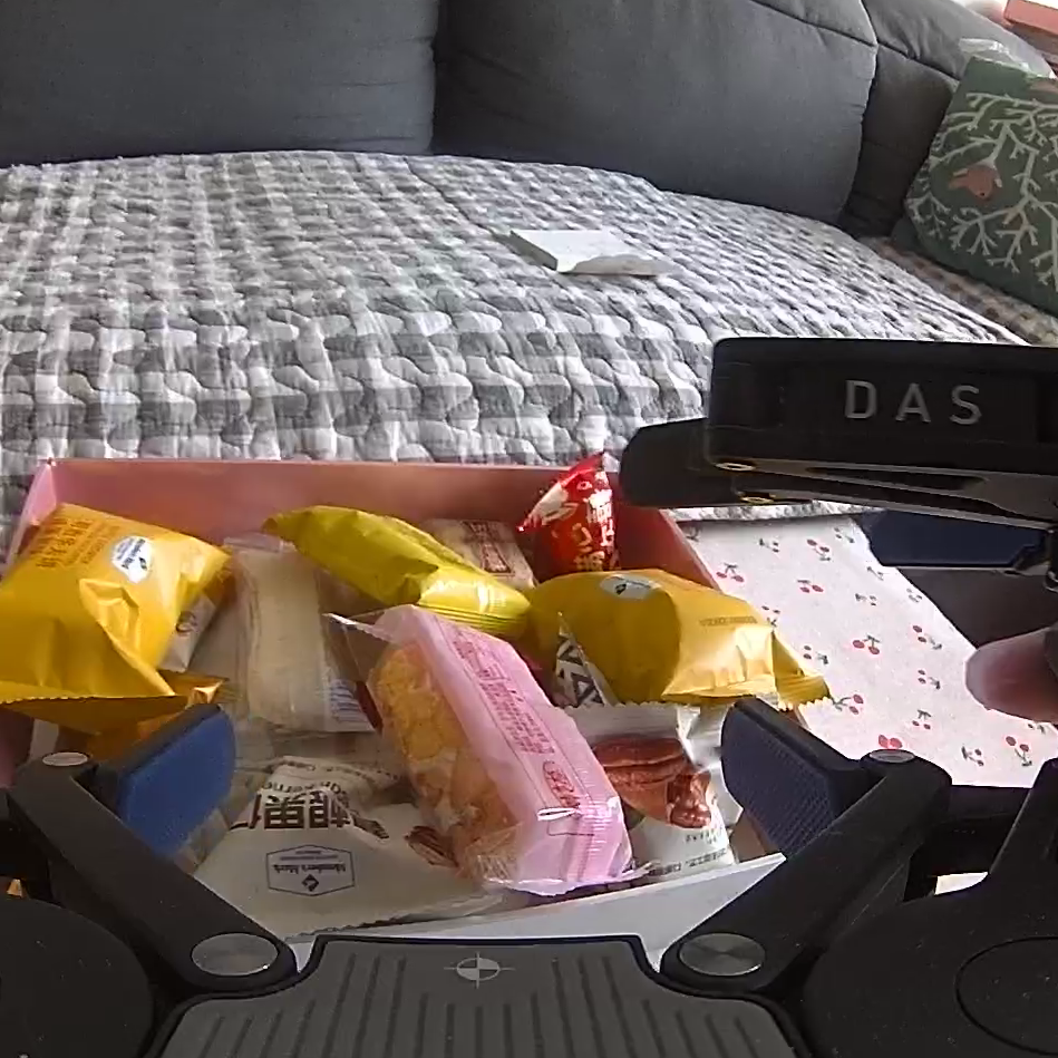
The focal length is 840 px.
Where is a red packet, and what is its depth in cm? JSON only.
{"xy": [575, 522], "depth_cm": 33.1}
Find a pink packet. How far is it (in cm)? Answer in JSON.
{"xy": [503, 745], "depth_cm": 18.6}
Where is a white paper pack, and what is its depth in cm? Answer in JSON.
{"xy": [586, 249], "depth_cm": 51.8}
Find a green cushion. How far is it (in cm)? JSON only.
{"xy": [1049, 199], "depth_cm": 80.8}
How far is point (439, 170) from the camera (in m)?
0.722
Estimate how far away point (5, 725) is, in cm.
20.9
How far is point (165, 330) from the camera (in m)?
0.372
